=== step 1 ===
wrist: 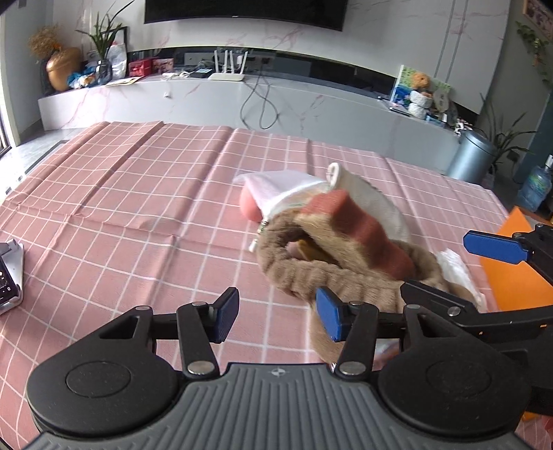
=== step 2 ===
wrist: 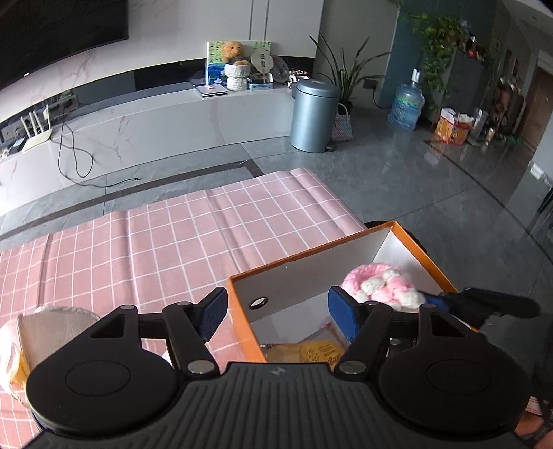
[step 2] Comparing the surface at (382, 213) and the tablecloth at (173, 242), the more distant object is the surface at (382, 213).
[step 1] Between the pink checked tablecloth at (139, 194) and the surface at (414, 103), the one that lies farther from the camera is the surface at (414, 103).
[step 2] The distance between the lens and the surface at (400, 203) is 118.9 cm.
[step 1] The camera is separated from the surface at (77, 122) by 135.4 cm.
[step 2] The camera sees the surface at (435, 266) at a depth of 24.7 cm.
